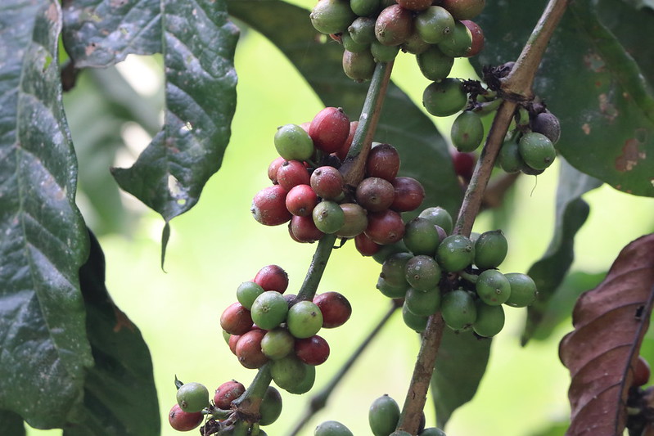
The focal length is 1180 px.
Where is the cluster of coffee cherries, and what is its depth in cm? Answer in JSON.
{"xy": [327, 186], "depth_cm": 33.6}
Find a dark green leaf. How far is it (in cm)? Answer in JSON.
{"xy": [560, 243], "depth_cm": 49.3}
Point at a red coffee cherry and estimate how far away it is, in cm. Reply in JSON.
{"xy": [329, 129], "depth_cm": 35.2}
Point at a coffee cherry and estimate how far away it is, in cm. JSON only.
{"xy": [444, 97], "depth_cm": 36.9}
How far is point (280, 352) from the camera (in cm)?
33.7
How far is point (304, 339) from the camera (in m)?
0.342
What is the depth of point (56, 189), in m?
0.405
